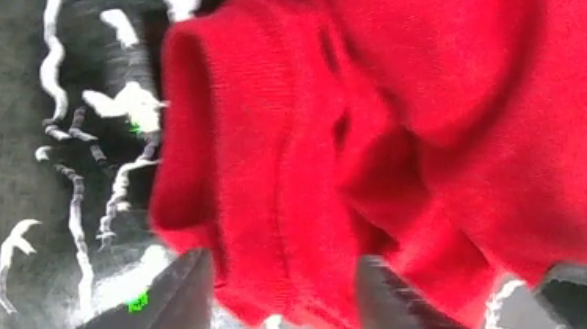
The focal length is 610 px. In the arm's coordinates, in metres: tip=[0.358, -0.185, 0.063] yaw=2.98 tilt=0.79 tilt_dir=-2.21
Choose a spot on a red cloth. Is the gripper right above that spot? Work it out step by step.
Red cloth: pixel (510, 0)
Where the gripper would land: (254, 250)
Error right in the image ≈ 0.045 m
Error up in the image ≈ 0.064 m
Image right, in the arm's axes = (cos(yaw), sin(yaw)) = (cos(2.98), sin(2.98)) = (-0.987, 0.161)
Image up, in the arm's axes = (-sin(yaw), cos(yaw)) = (-0.161, -0.987)
Move = error right × image right + error up × image up = 0.045 × (-0.987, 0.161) + 0.064 × (-0.161, -0.987) = (-0.055, -0.056) m
Goal = tip + move = (0.358, -0.185) + (-0.055, -0.056) = (0.303, -0.241) m
Length of the move = √((-0.055)² + (-0.056)²) = 0.078 m
Lined up (within 0.02 m)? 0.078 ≥ 0.02, so no
